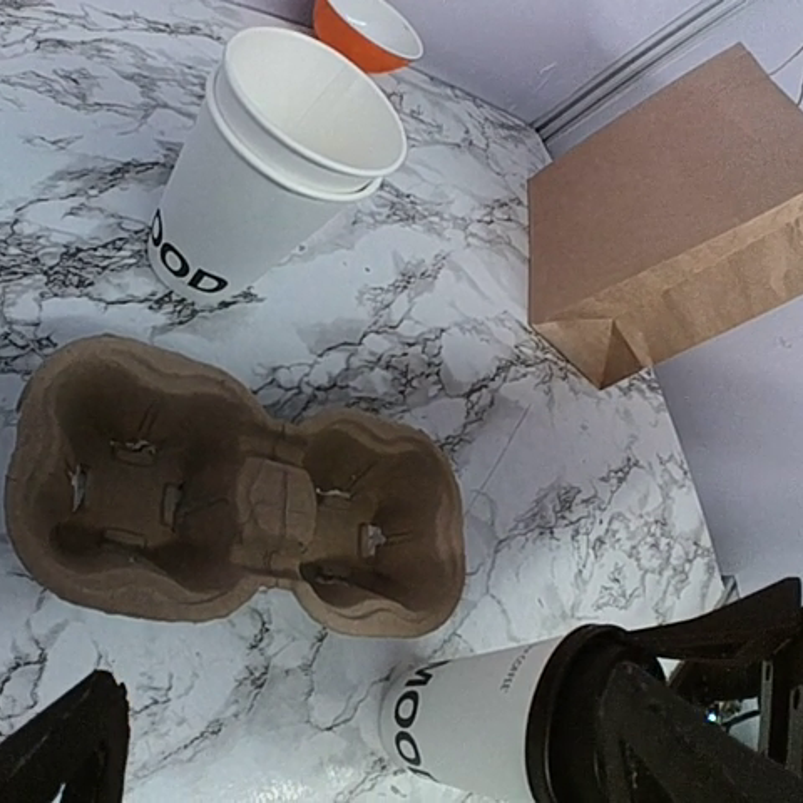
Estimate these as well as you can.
**If the gripper moved sideways into the takeout coffee, which side of the gripper, right or left, would trail behind the contact, as the camera sees it?
A. right B. left**
B

**Gust hitting the cardboard cup carrier on its outward-facing side: would it move right or left in the photo?
A. right B. left**
A

**If I want to set a napkin beside the lidless cup on the side away from the takeout coffee, which side of the lidless cup is that in the image, right or left?
A. right B. left**
B

**Turn the image upside down: which of the cardboard cup carrier or the lidless cup would now appear lower?
A. the lidless cup B. the cardboard cup carrier**
A

**Where, right or left, would the lidless cup be in a left-right mirrored copy of the picture?
A. left B. right**
B

